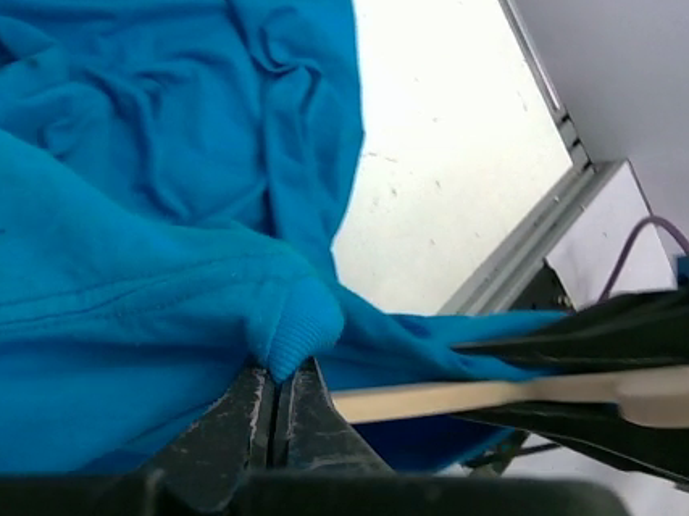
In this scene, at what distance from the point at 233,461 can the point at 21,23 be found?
1.082 feet

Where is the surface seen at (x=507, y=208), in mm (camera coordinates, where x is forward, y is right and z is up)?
(608, 152, 45)

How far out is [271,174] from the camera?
43.6cm

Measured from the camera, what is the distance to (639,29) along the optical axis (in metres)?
0.632

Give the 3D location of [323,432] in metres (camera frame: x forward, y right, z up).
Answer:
(0.094, -0.003, -0.026)

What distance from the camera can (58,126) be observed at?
0.347 meters

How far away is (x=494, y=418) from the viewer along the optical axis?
0.616ft

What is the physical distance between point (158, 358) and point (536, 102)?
22.48 inches

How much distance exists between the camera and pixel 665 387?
0.426ft

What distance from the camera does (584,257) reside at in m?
0.673

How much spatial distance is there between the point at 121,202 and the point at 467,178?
317 millimetres

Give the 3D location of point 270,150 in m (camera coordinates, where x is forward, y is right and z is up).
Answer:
(0.434, -0.051, 0.072)

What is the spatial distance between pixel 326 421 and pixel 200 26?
0.379 m

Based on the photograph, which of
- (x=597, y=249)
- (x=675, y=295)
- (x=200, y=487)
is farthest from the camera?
(x=597, y=249)

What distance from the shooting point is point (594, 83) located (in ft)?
2.265

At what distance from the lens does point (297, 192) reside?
0.449 metres

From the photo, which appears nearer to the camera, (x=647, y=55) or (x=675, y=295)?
(x=675, y=295)

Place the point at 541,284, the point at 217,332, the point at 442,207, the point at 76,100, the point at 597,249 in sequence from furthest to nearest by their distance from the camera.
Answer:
1. the point at 597,249
2. the point at 541,284
3. the point at 442,207
4. the point at 76,100
5. the point at 217,332

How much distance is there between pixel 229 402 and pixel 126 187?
299mm

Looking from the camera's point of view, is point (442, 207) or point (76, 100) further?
point (442, 207)

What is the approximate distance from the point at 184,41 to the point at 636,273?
1.837ft

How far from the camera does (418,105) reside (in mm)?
546
